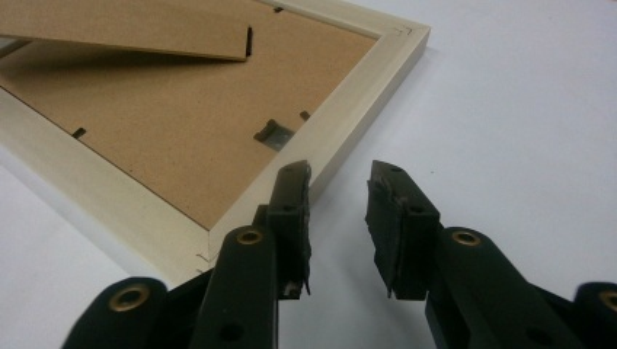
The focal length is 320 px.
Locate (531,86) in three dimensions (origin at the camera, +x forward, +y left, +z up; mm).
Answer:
(190, -136, 53)

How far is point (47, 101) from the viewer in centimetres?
17.8

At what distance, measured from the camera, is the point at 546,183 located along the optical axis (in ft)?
0.499

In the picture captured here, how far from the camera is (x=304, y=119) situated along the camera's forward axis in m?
0.161

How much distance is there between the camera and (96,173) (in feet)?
0.443

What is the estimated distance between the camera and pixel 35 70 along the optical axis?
195 millimetres

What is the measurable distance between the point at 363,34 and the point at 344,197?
11.3cm

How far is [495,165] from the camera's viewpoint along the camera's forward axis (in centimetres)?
16.0

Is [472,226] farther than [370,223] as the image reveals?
Yes

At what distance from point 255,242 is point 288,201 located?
1.4 centimetres

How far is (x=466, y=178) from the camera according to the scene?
15.6 centimetres

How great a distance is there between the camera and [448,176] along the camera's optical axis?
0.157m

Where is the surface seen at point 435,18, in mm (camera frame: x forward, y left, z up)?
(235, -96, 117)

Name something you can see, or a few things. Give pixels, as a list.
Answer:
- small metal hanger (274, 134)

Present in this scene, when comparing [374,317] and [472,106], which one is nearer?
[374,317]

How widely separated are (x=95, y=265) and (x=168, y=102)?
88mm

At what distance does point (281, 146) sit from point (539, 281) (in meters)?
0.122

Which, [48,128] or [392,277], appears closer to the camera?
[392,277]
